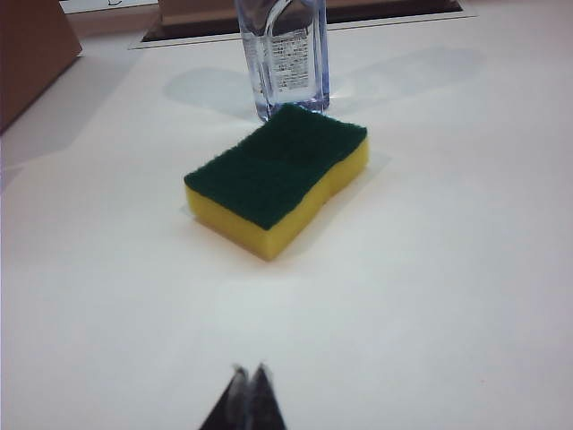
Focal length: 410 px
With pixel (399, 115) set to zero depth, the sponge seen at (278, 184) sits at -84 mm.
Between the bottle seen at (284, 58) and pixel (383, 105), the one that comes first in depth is the bottle seen at (284, 58).
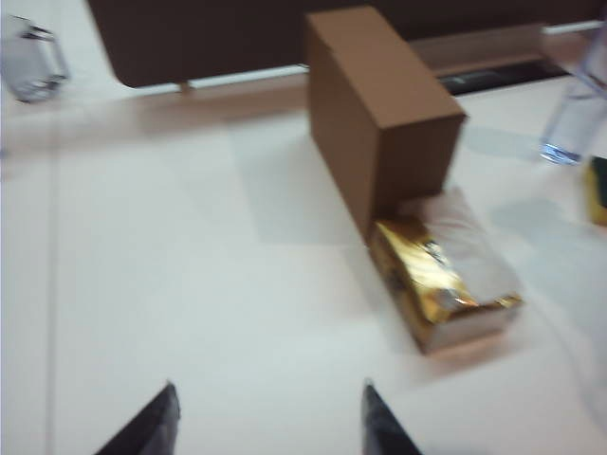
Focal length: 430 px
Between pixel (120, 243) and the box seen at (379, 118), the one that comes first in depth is the box seen at (379, 118).
